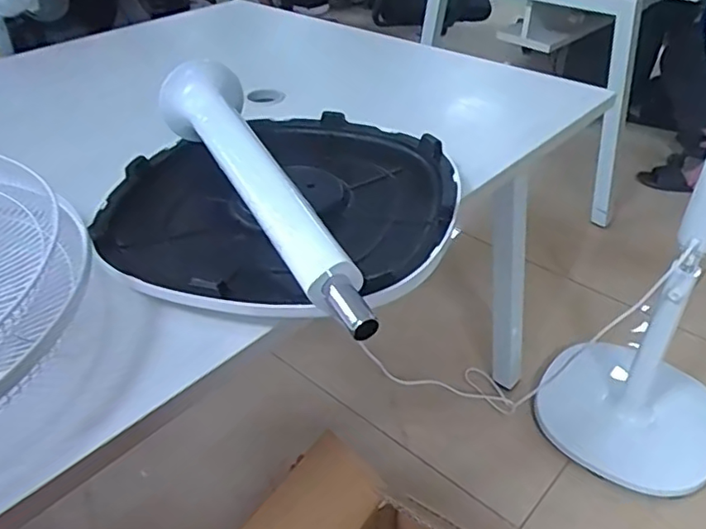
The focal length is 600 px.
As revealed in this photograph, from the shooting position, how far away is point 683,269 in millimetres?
1087

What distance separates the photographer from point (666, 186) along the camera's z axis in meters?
2.28

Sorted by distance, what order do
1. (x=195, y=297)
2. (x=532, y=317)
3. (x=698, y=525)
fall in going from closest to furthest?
(x=195, y=297)
(x=698, y=525)
(x=532, y=317)

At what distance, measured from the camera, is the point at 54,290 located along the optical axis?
49.8 cm

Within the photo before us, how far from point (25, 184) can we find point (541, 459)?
1148mm

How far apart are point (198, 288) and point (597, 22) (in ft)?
6.95

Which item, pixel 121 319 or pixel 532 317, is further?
pixel 532 317

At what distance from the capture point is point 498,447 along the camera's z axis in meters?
1.35

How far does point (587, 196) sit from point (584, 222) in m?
0.10

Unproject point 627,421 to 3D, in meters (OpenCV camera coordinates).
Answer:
(0.587, 0.335, 1.289)

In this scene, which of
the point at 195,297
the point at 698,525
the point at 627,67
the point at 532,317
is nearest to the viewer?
the point at 195,297

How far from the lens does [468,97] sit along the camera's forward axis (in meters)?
1.30

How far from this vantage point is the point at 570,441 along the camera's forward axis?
1301 mm

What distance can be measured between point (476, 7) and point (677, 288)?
6.207ft

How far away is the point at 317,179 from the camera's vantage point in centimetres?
73.8

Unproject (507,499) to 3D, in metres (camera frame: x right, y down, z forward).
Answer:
(0.336, 0.512, 1.314)

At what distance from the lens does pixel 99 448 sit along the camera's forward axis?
0.46 m

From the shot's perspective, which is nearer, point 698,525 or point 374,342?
point 698,525

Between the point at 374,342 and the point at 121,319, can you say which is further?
the point at 374,342

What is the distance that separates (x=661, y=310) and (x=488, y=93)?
56.1cm

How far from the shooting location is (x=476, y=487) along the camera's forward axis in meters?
1.34

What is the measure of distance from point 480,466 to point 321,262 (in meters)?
1.03

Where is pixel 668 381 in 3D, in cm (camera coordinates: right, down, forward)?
(72.9, 27.1, 139.6)
